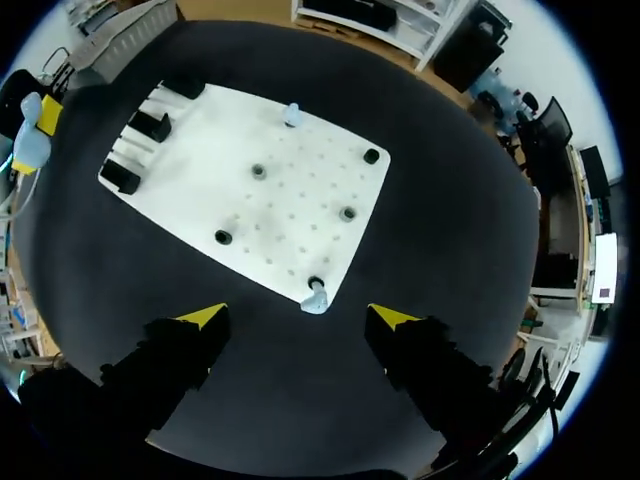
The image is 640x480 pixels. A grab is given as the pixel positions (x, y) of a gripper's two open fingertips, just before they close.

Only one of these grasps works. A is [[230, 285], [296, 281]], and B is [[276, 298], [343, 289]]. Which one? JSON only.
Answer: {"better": "B", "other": "finger_hits_object"}

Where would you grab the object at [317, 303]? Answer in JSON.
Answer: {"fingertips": [[294, 280], [331, 307]]}

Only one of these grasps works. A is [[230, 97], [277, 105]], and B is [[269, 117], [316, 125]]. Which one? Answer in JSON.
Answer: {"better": "B", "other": "misses"}

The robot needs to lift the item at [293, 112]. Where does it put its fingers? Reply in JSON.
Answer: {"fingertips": [[271, 124], [311, 126]]}

